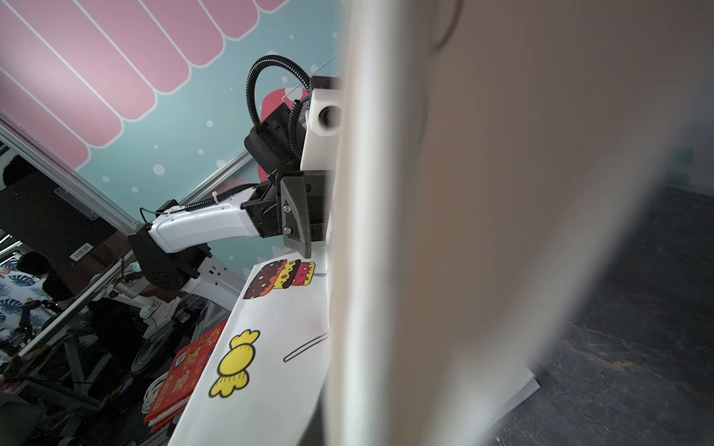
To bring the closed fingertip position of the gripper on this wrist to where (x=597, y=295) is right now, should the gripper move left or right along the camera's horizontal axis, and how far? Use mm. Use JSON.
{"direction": "right", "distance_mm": 388}

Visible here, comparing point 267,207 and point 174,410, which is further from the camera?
point 174,410

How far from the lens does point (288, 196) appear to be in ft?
0.768

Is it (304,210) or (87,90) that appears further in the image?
(87,90)

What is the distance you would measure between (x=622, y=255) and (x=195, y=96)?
93.4 centimetres

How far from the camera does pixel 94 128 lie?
23.75 inches

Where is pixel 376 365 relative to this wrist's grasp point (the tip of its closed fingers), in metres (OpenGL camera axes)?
(0.016, -0.045, -0.076)

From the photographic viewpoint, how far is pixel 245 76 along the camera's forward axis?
0.643 metres

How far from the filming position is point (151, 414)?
2.498ft

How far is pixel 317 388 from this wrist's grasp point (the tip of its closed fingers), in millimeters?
35

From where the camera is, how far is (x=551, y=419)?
1.085ft

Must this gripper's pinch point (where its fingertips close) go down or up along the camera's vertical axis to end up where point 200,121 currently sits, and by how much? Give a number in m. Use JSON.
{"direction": "up", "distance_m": 0.281}

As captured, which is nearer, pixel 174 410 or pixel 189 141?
pixel 189 141

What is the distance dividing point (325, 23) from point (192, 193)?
0.557 metres

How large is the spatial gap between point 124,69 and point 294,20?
1.359 feet

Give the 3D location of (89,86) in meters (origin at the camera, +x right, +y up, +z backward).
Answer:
(-0.605, 0.277, -0.574)

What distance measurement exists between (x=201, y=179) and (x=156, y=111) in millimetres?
180

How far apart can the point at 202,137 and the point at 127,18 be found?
0.260 meters

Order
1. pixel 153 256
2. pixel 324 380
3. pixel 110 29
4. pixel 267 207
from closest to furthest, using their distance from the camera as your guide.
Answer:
pixel 324 380
pixel 267 207
pixel 153 256
pixel 110 29

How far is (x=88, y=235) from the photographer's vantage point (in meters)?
0.735

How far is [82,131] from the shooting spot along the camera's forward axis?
1.966 feet

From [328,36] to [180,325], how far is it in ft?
4.404

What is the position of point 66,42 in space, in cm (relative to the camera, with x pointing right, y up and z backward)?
(-61.8, 35.0, -53.9)

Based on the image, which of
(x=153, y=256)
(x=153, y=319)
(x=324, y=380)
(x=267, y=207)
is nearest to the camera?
(x=324, y=380)

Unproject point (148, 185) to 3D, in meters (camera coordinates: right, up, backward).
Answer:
(-0.551, 0.077, -0.676)

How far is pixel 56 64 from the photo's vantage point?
547mm

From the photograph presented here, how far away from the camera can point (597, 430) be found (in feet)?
0.997
